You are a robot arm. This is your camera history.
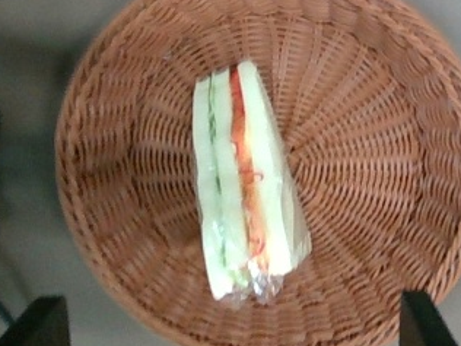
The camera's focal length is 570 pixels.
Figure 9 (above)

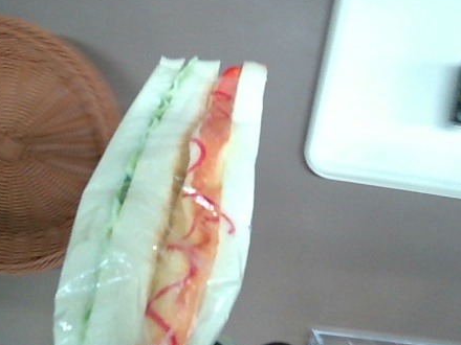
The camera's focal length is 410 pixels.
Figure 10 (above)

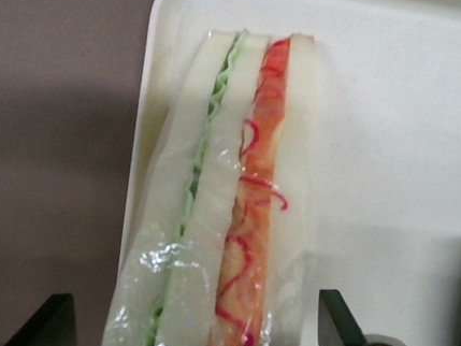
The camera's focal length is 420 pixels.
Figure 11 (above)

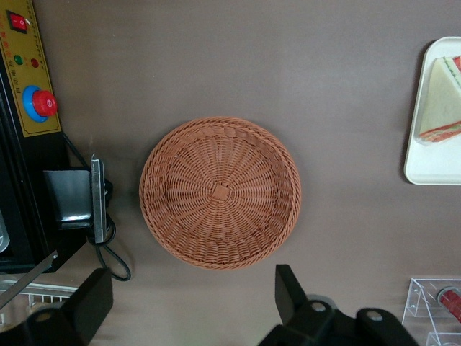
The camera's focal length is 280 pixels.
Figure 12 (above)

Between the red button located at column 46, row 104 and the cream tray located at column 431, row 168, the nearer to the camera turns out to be the red button.
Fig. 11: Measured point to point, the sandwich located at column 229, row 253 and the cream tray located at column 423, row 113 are 12 cm apart.
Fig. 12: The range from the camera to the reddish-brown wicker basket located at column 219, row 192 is 54 cm.
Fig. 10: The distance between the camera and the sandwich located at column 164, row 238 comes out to 12 cm.
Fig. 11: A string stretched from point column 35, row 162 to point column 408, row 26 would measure 18 cm.
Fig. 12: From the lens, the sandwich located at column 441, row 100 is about 50 cm away.
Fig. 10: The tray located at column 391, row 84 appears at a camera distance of 50 cm.
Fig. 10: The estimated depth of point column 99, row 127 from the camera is 47 cm.
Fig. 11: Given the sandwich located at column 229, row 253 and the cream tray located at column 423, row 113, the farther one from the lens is the cream tray.
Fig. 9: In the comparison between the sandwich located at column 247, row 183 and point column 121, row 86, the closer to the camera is the sandwich located at column 247, row 183.
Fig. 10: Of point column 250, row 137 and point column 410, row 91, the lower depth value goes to point column 250, row 137.
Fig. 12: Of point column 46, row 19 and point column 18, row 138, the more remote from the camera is point column 46, row 19.
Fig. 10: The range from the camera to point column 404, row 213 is 54 cm.
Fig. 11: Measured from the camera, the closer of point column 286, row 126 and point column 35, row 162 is point column 286, row 126.
